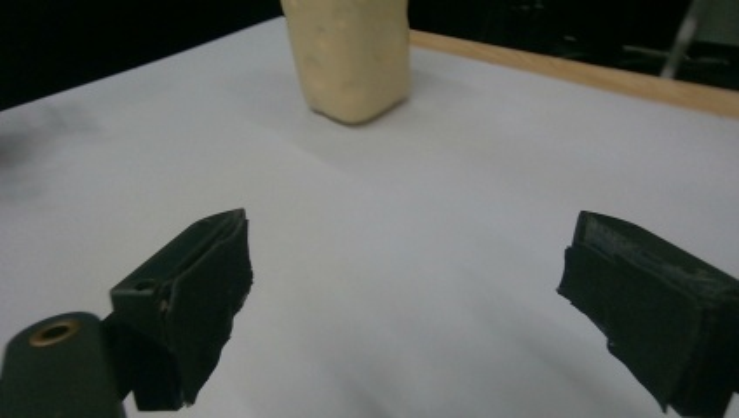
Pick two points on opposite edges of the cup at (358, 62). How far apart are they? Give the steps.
Actual span ≈ 9.9 cm
Edge pixels: (295, 62), (408, 62)
Apparent span = 408 - 295 = 113 px
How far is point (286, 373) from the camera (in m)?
0.176
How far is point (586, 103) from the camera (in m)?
0.333
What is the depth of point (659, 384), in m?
0.066
